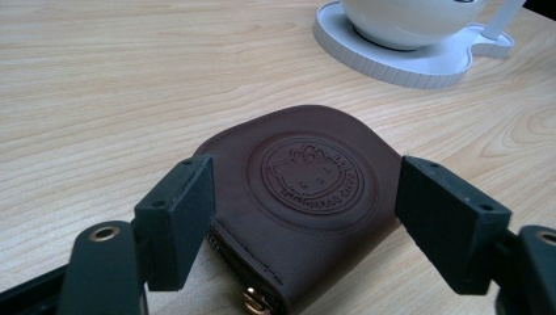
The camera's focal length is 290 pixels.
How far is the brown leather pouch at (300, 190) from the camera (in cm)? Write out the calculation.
Real span ≈ 8.8 cm
Edge pixels: (259, 118), (347, 272)
Apparent span = sqrt((347 - 259)^2 + (272 - 118)^2) = 177 px
Depth = focal length * real span / apparent span = 290 * 8.8 / 177 = 14.4 cm
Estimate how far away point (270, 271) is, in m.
0.10
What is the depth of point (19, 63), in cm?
19.6
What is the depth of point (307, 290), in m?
0.10
